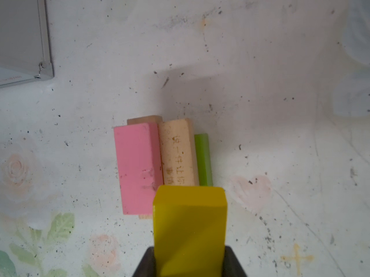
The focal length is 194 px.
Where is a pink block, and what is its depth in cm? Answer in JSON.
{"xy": [138, 167], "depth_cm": 13.4}
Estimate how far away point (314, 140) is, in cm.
15.9
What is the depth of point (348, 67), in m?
0.149
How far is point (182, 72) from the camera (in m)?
0.182
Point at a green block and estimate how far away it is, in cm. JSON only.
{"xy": [203, 158], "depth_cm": 15.6}
